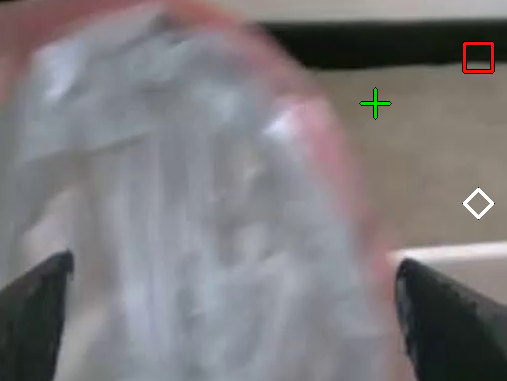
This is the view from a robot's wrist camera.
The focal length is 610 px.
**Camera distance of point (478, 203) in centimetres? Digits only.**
71.9

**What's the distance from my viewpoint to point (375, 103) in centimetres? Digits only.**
79.2

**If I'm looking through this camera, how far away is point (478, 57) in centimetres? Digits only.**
87.9

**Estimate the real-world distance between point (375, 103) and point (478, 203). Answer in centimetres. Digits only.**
15.7

